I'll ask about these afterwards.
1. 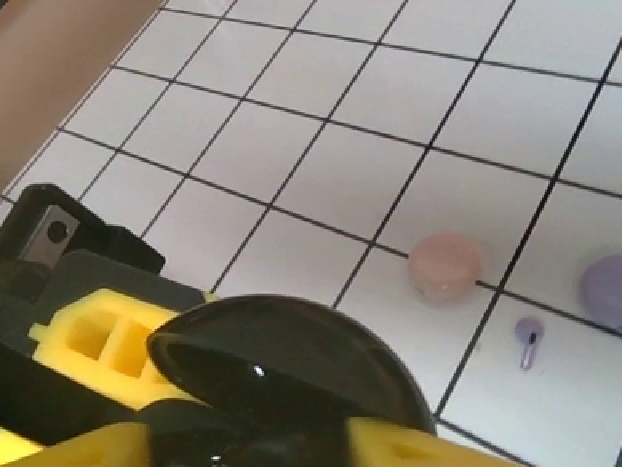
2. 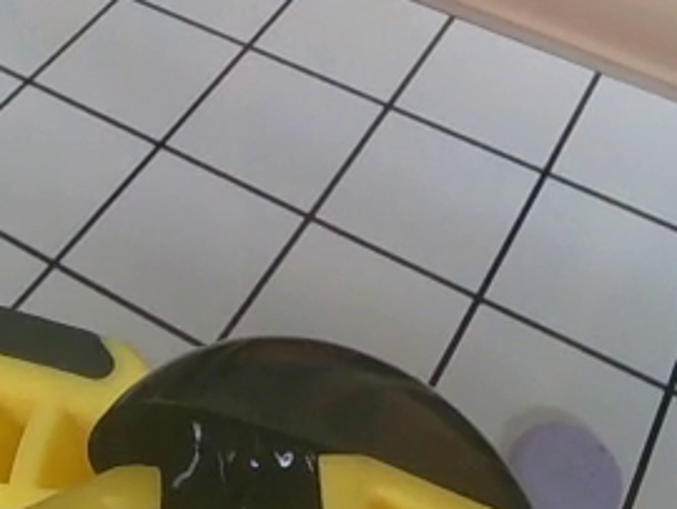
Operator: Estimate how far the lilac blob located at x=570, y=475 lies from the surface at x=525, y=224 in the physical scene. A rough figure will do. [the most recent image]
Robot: 149 mm
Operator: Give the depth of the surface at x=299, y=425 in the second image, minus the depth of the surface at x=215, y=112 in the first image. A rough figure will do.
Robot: -531 mm
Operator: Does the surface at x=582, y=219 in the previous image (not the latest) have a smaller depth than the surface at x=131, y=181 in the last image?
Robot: yes
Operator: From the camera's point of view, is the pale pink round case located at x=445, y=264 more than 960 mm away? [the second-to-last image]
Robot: no
